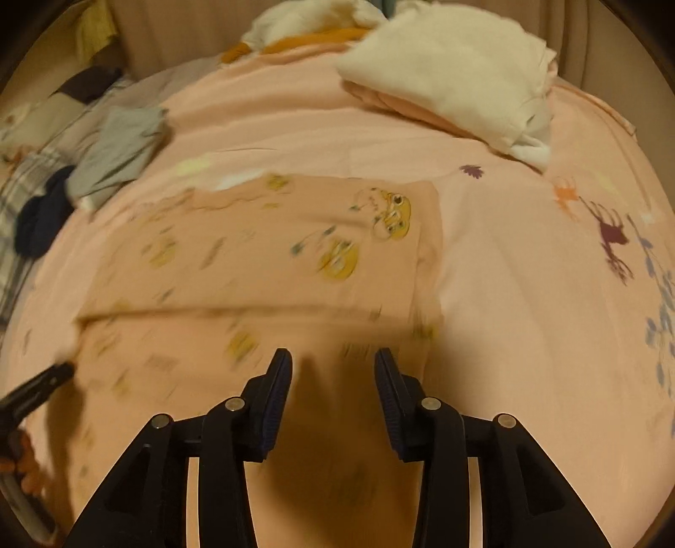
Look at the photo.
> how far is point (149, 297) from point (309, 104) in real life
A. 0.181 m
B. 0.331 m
B
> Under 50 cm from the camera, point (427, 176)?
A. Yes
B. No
A
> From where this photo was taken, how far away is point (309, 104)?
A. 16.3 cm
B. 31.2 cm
B
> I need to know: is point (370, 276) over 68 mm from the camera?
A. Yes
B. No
A
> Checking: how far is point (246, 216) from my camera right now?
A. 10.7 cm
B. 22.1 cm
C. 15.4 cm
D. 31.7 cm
B
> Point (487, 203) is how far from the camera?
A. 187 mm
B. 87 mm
A
